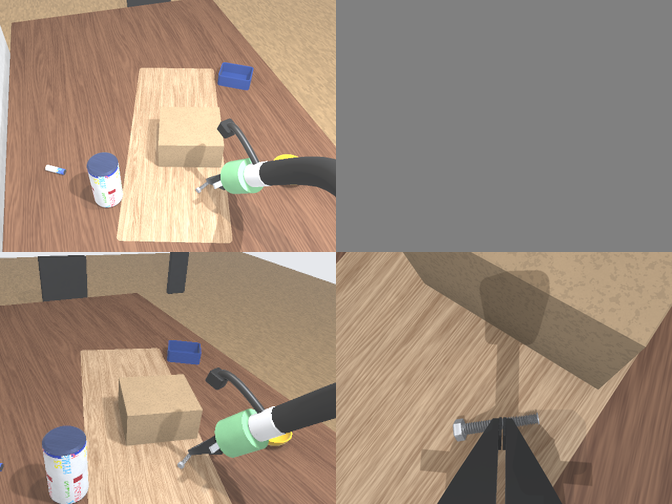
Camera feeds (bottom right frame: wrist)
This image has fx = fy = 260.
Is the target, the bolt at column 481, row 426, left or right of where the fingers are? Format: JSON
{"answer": "left"}

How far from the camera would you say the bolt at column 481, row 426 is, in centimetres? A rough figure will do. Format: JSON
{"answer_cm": 17}

